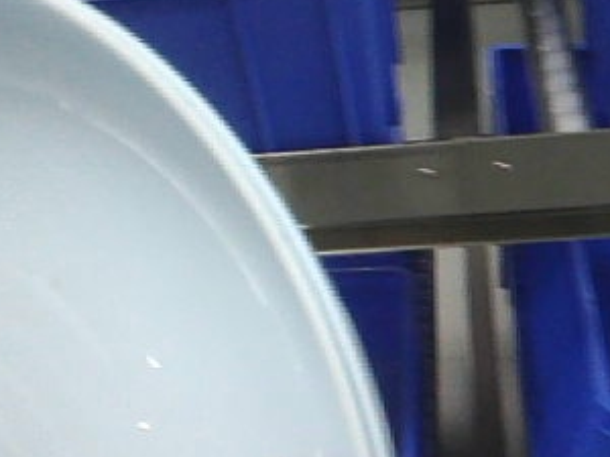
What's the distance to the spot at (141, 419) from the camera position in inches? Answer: 5.7 in
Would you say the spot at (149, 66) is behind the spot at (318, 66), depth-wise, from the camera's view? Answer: nope
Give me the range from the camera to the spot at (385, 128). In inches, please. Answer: 29.8 in
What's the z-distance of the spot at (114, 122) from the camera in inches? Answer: 5.6 in
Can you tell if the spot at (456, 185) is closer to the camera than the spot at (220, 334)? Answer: nope
